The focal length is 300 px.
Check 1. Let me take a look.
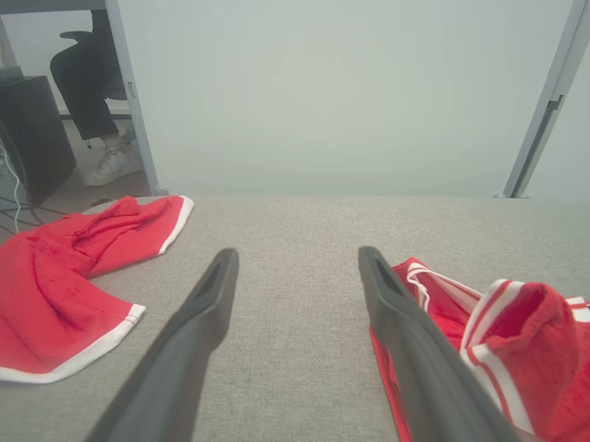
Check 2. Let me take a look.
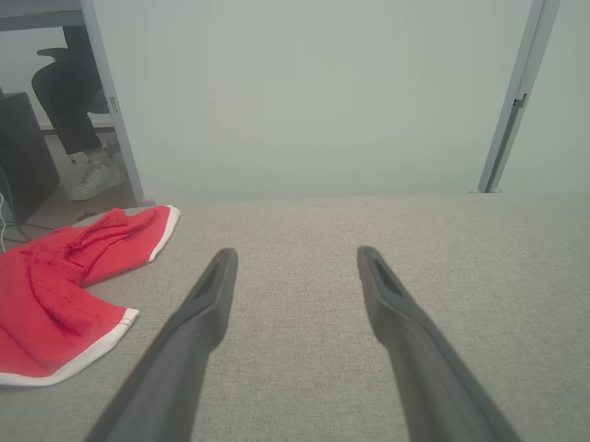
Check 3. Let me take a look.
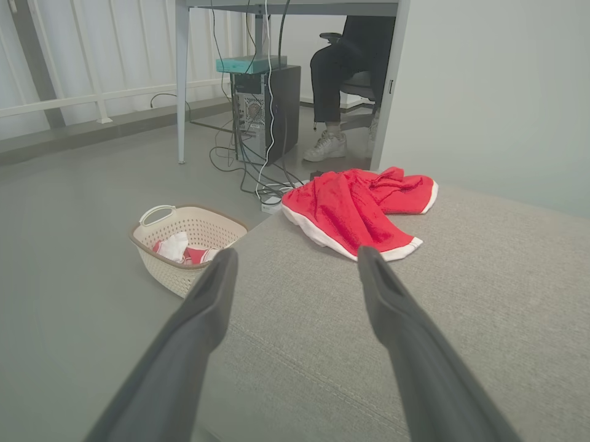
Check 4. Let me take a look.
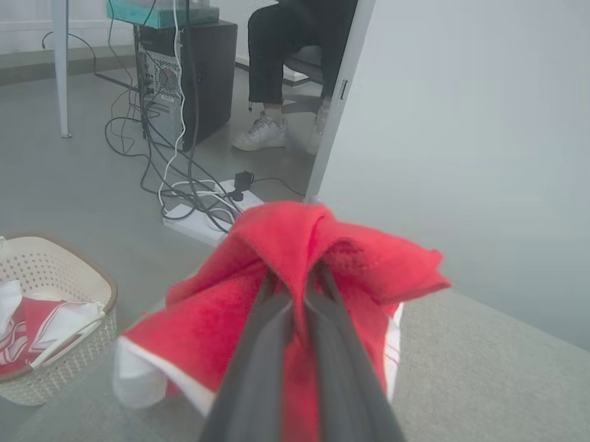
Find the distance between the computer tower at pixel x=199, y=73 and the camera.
It's roughly 48.6 in from the lens.
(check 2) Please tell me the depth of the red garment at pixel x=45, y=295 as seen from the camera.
Maybe 11.2 in.
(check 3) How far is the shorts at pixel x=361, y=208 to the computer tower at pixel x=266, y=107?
approx 49.3 in
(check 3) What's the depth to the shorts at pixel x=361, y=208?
It's roughly 16.0 in from the lens.
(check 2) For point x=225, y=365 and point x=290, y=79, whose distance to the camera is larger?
Probably point x=290, y=79.
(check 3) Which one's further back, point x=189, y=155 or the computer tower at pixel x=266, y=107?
Farther: point x=189, y=155
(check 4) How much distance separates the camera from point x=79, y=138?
Roughly 51.8 in from the viewpoint.
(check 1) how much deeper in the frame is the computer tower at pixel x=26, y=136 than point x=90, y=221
Around 34.8 in deeper.
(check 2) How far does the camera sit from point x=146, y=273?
The depth is 14.0 in.
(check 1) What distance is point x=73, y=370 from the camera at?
Maybe 9.0 in.
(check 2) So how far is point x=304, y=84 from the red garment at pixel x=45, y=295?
Just about 25.7 in.
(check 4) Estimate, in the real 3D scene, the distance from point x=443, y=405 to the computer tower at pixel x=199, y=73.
~52.8 in
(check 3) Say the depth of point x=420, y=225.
It's 16.7 in away.
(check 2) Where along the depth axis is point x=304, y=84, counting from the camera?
Point x=304, y=84 sits about 28.9 in away.
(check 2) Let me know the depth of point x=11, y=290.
The depth is 11.2 in.
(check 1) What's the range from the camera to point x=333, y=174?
The depth is 32.4 in.
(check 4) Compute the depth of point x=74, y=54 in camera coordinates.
It's 74.1 in away.
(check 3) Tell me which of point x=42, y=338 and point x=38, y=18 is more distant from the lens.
Point x=38, y=18 is farther.
